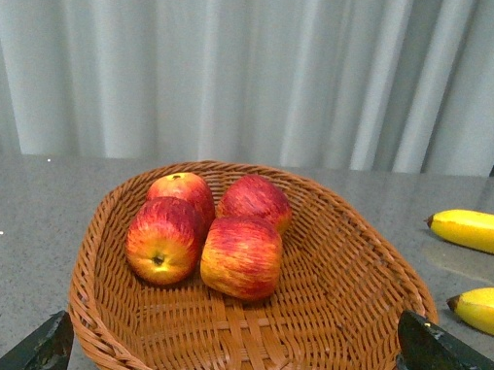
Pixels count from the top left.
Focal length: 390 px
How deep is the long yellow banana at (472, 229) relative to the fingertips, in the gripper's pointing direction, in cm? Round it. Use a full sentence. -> Counting only the direction the gripper points, the long yellow banana at (472, 229) is ahead of the jaw tips by 29 cm.
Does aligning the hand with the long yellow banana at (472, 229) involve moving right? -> yes
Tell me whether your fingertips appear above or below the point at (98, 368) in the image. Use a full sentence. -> The fingertips appear above the point at (98, 368) in the image.
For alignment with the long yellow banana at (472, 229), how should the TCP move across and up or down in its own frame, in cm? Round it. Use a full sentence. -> The sideways and vertical offset from the gripper's axis to the long yellow banana at (472, 229) is 30 cm right and 14 cm down.
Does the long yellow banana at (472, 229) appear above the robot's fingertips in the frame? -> Yes.
